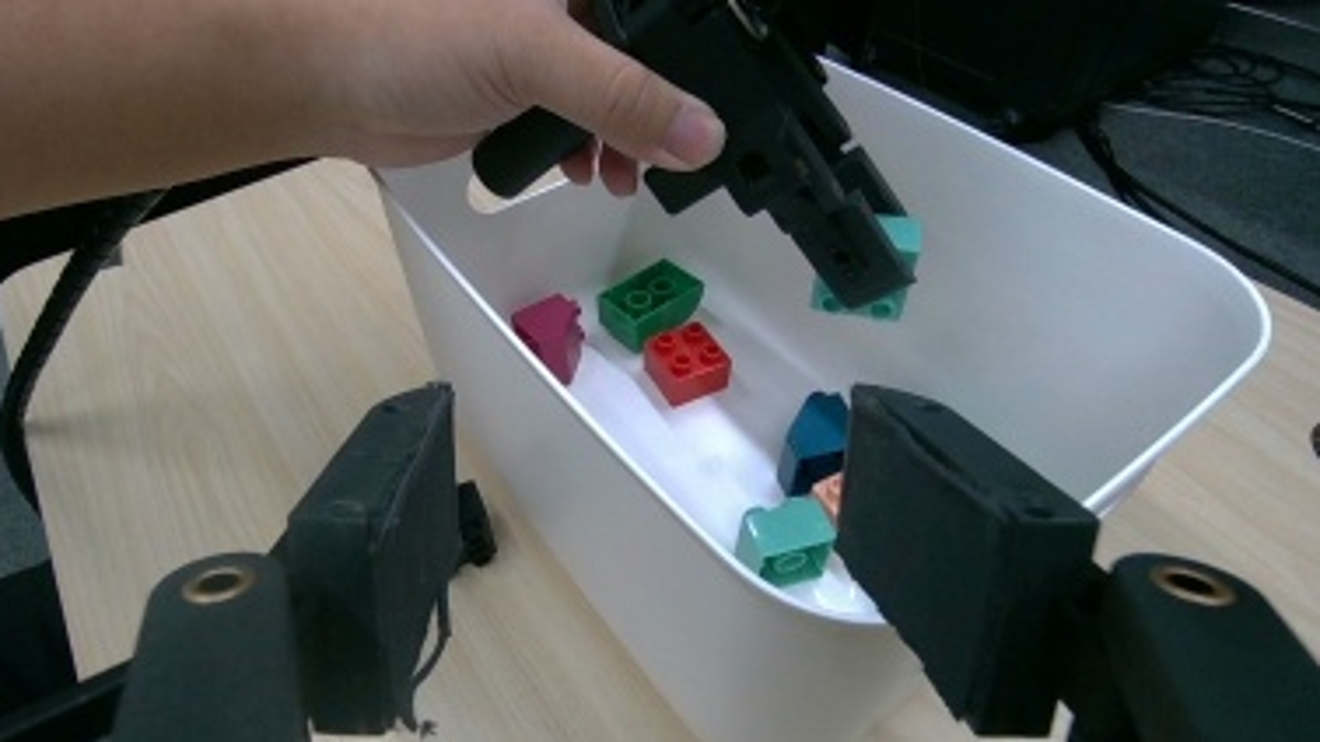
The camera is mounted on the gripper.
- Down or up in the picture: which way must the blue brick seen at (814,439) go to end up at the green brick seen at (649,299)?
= up
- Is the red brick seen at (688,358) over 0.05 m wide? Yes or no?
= no
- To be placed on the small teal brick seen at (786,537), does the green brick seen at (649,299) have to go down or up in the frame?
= down
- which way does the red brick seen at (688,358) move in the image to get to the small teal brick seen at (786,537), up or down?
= down
